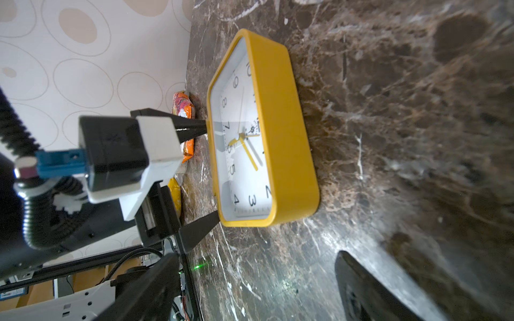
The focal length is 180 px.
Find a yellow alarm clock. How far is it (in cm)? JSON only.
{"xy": [252, 202], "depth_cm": 15.5}
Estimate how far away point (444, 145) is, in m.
0.08
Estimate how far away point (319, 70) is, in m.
0.13
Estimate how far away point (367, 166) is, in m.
0.10
